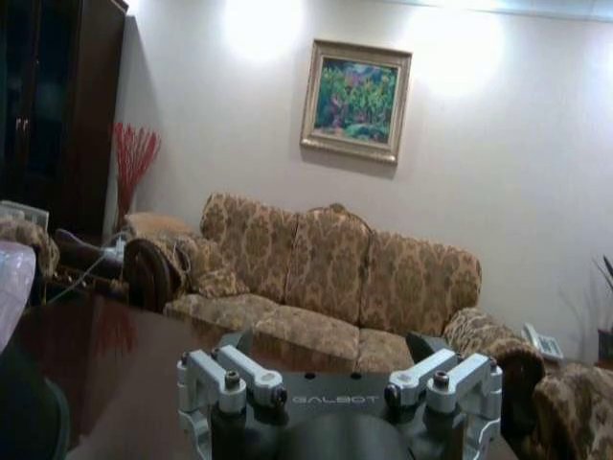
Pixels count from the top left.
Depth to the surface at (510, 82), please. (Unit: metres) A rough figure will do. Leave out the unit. 2.3
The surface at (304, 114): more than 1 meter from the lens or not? Yes.
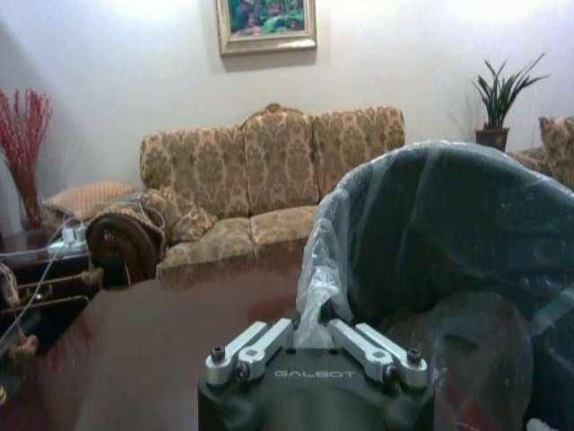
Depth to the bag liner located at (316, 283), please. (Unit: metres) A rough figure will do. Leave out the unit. 0.2
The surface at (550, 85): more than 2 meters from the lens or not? Yes.
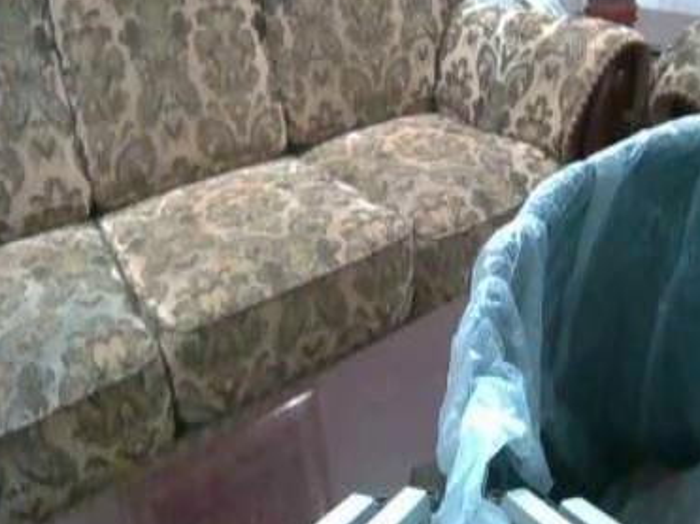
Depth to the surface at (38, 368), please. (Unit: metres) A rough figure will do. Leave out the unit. 1.1
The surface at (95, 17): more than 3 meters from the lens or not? No.
